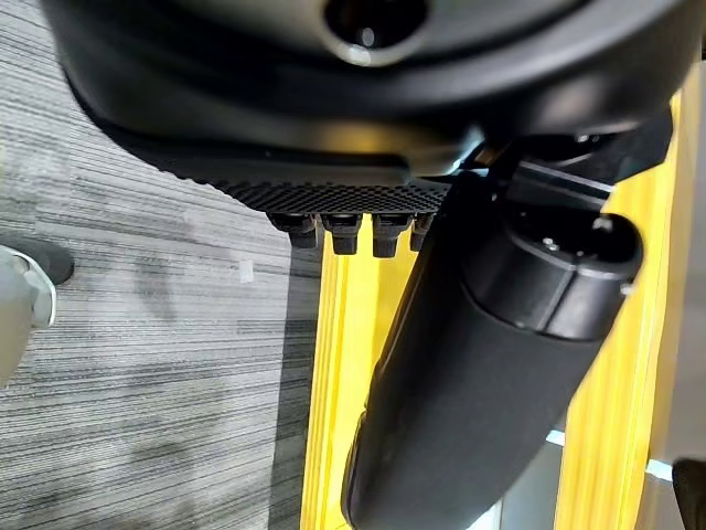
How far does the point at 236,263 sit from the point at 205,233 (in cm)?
7.7

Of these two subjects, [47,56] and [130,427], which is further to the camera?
[130,427]

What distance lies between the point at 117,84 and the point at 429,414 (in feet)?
0.279

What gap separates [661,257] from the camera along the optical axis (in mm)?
275

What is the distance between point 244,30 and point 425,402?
0.250 ft

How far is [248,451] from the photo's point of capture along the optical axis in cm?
68.6

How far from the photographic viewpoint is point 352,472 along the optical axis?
101 millimetres

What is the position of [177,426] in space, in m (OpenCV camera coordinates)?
(-0.340, 0.263, 0.592)

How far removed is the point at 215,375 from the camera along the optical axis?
0.631m

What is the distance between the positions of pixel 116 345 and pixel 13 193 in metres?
0.245

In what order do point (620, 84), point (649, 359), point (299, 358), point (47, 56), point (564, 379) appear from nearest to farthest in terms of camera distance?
point (620, 84) < point (564, 379) < point (649, 359) < point (47, 56) < point (299, 358)

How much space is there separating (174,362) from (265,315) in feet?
0.583

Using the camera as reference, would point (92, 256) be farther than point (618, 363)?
Yes

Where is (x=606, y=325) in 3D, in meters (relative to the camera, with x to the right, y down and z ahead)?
(0.045, 0.009, 0.064)

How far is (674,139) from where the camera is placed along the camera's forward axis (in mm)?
276

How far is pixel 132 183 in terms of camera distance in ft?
1.697

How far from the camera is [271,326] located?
700 millimetres

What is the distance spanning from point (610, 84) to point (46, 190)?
63.2cm

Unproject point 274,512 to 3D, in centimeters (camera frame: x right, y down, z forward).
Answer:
(-20.8, 51.4, 73.2)

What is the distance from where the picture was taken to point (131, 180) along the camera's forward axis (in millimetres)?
516

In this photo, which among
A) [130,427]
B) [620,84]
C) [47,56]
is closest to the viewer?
[620,84]

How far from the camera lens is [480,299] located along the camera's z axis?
65 mm

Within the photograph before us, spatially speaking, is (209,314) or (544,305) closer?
(544,305)
